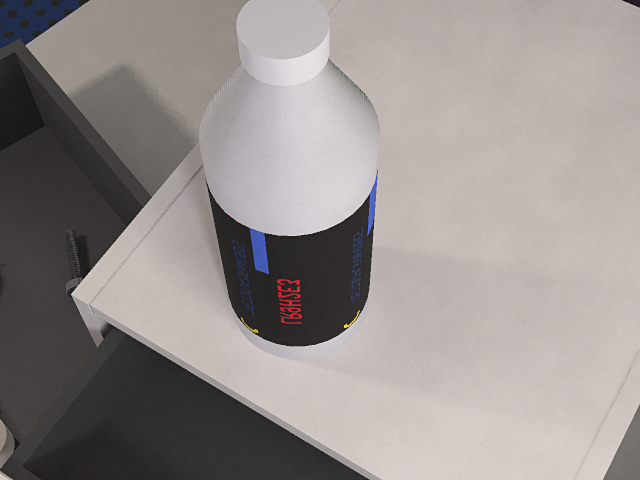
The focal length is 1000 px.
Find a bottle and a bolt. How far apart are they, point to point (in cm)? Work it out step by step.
Bottle: at (292, 183), depth ≈ 34.8 cm
Bolt: at (73, 262), depth ≈ 95.2 cm
Offset in the image plane ≈ 23.0 cm
Depth offset = 95.2 − 34.8 = 60.4 cm
Distance = √(offset in the image plane² + depth offset²) = √(23.0² + 60.4²) = 64.6 cm
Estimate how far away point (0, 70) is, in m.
0.958
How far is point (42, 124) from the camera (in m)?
1.050
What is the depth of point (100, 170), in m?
0.932
